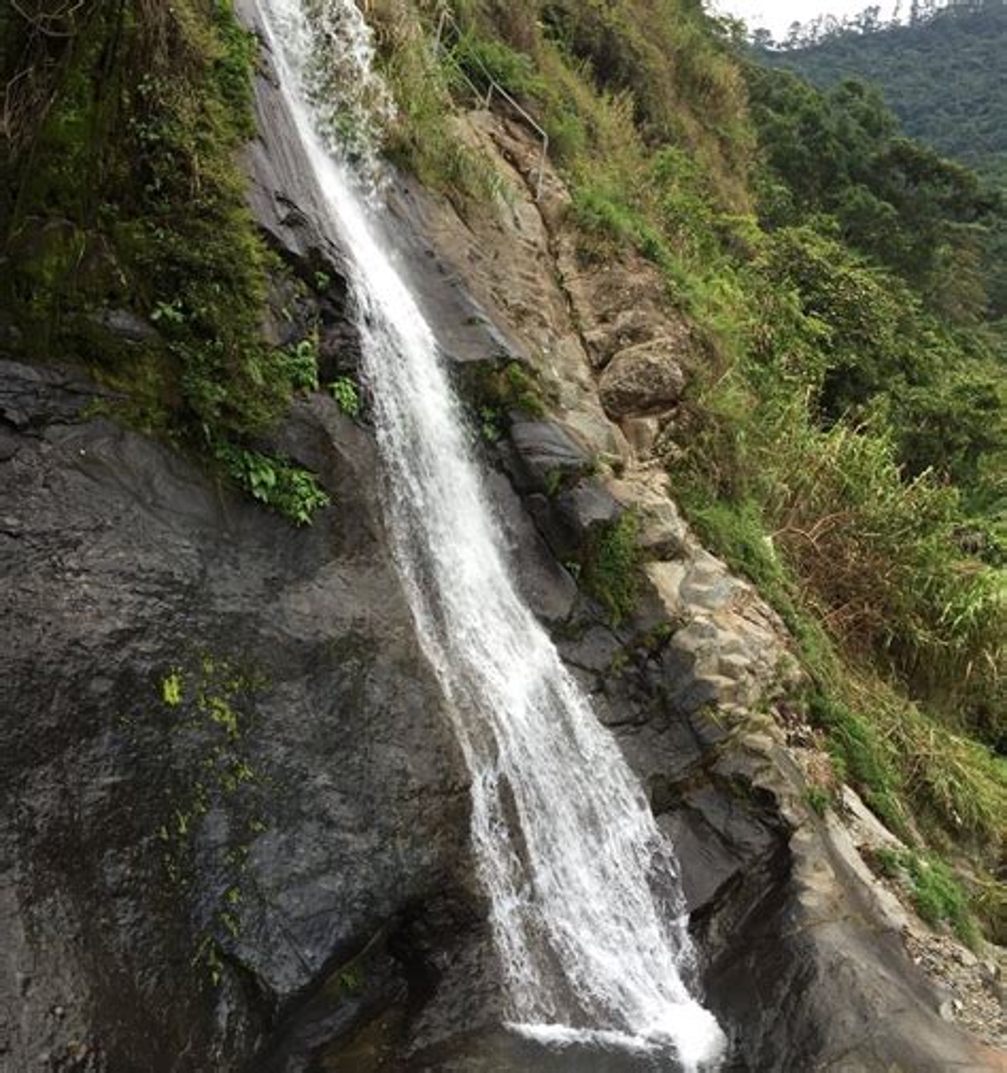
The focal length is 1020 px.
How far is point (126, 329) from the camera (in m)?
5.26
